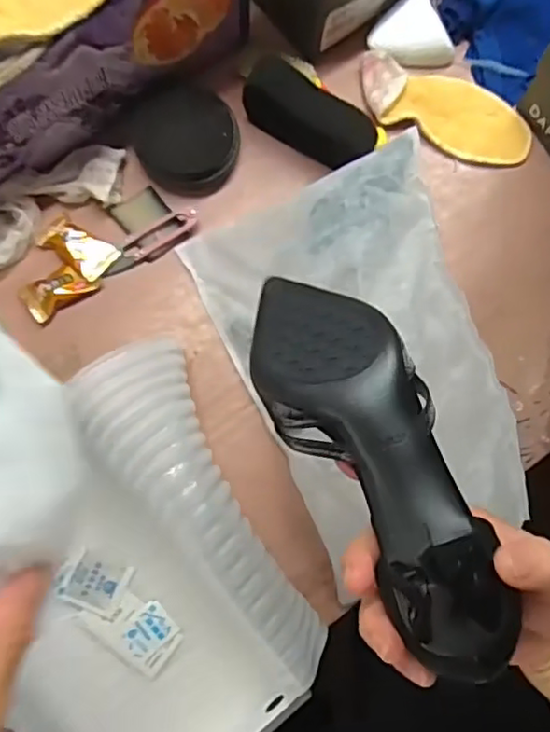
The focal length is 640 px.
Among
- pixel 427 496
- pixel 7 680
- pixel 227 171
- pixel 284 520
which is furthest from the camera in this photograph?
pixel 227 171

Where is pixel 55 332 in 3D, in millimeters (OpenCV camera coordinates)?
(-193, -28, 589)

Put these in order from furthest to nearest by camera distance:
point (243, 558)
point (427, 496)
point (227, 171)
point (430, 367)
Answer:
point (227, 171), point (430, 367), point (243, 558), point (427, 496)

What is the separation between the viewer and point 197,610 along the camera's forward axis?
1.740ft

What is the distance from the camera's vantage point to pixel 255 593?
451mm

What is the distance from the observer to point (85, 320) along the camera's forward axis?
0.595 meters

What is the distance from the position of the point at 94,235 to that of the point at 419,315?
11.75 inches

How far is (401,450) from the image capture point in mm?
293

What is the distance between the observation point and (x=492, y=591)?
0.259 metres

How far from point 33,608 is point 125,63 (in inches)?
18.22

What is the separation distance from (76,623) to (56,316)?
0.865ft

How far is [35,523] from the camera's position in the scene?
0.845ft

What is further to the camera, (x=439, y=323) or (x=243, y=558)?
(x=439, y=323)

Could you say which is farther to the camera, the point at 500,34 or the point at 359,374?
the point at 500,34

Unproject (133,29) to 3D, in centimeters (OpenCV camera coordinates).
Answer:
(-10.8, -26.2, 53.7)

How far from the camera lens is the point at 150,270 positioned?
60.2 cm

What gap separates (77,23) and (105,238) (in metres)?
0.169

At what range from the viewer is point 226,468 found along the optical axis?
57.0 cm

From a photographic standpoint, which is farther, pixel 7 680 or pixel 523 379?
pixel 523 379

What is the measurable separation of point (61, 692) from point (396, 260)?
0.426m

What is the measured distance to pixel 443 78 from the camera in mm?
626

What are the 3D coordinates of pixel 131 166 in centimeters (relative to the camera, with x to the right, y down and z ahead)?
(-13.0, -18.1, 61.8)

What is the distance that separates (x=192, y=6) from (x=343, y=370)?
0.404 m
